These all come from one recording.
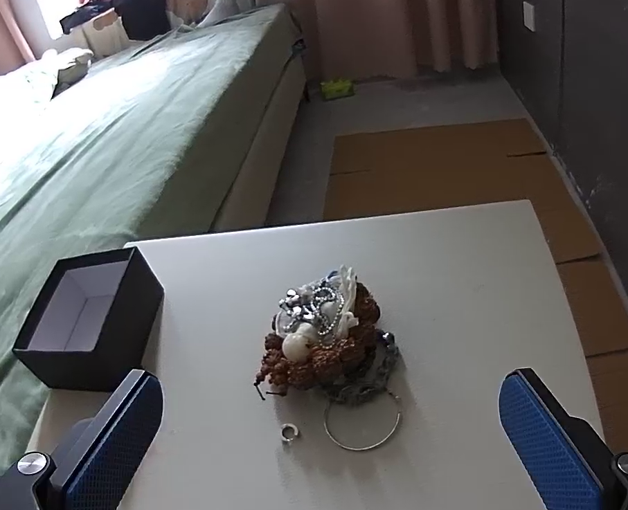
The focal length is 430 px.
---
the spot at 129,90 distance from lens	39.9in
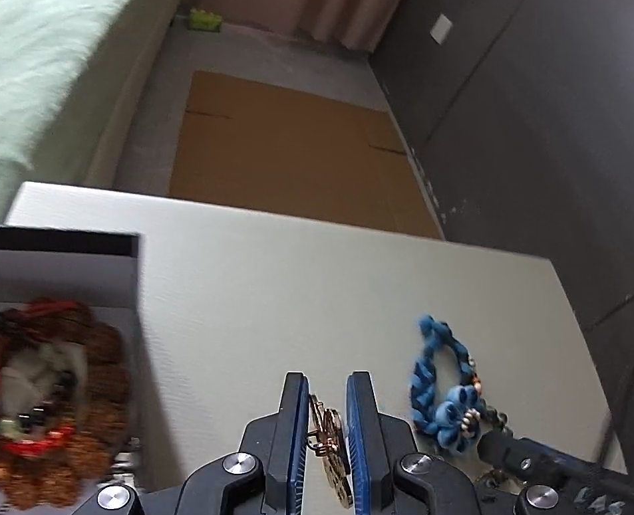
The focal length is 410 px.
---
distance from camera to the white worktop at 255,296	8.8in
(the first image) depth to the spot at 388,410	10.3in
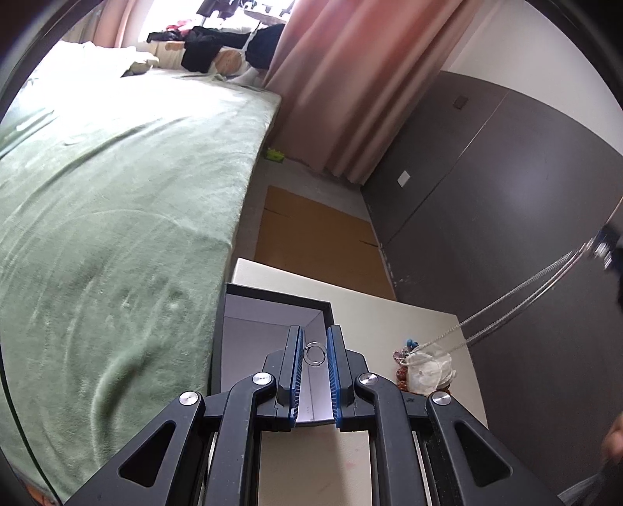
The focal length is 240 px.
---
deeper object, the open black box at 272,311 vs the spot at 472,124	the spot at 472,124
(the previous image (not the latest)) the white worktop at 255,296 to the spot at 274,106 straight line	41.0in
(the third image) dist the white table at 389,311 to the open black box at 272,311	8.1in
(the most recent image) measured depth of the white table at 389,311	14.2in
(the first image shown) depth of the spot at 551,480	2.8in
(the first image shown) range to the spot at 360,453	9.6in
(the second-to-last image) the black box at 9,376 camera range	5.1in
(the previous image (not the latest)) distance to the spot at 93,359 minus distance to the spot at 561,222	-21.9in
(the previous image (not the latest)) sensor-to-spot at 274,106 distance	45.3in
